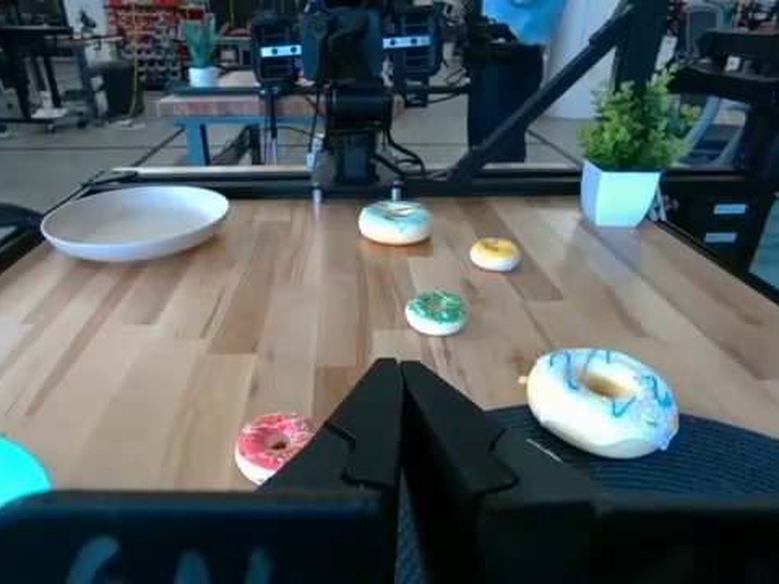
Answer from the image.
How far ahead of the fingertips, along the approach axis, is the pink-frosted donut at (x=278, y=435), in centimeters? 15.4 cm.
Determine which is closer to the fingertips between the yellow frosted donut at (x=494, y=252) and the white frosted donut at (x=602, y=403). The white frosted donut.
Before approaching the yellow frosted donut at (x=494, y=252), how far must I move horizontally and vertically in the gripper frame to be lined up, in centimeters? Right 12.2 cm, down 8.1 cm.
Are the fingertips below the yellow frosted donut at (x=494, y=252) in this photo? Yes.
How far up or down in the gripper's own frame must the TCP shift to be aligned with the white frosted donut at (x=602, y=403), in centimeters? Down 9.9 cm.
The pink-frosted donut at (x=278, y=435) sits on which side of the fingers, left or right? Left.
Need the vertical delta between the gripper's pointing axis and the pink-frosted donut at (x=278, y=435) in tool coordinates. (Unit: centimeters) Down 11.9 cm.
